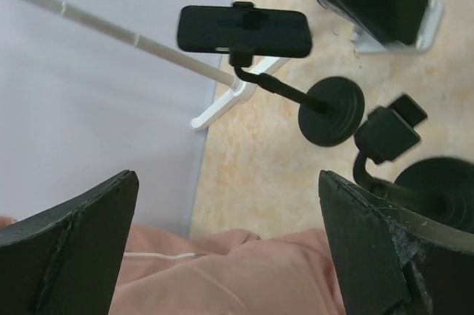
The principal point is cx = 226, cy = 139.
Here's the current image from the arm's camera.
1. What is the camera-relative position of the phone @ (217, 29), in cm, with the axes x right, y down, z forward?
[-0.9, -12.1, 34.6]
